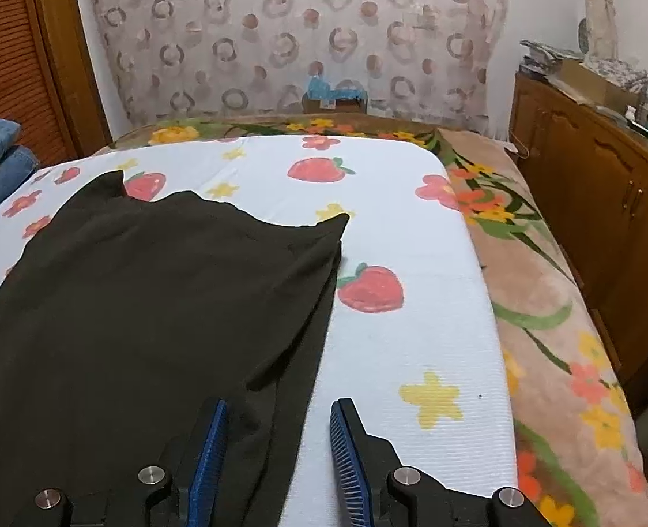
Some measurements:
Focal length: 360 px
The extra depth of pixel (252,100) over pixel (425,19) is 0.291m.
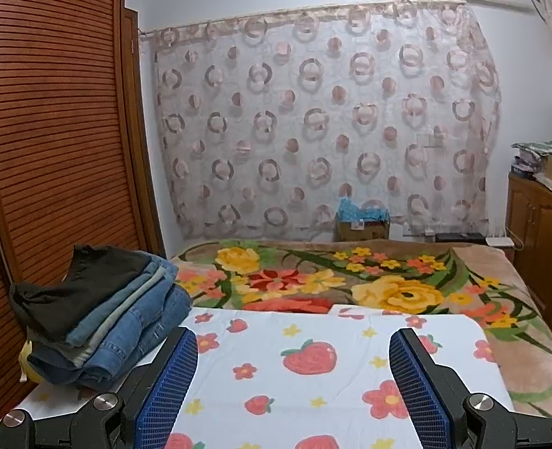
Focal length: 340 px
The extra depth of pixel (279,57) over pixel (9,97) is 1.219m.
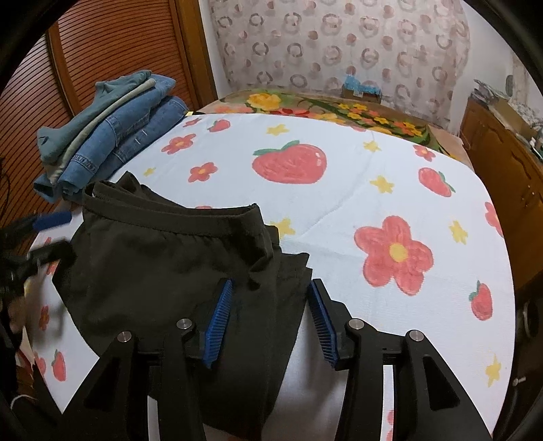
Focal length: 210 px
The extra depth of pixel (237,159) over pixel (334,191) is 0.044m.
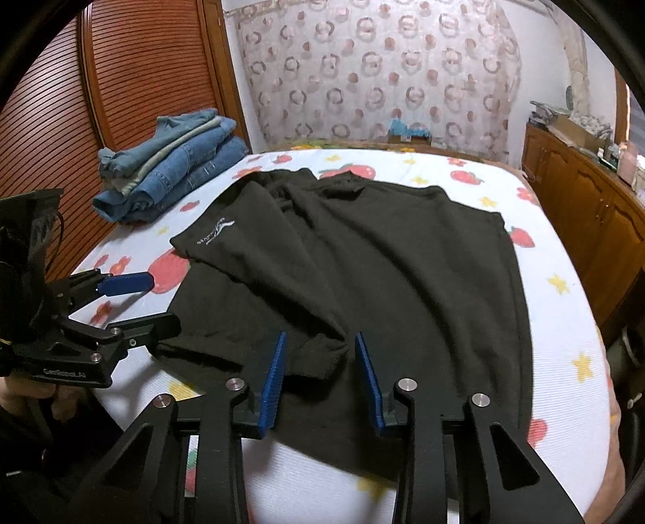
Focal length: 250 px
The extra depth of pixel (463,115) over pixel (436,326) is 1.235m.
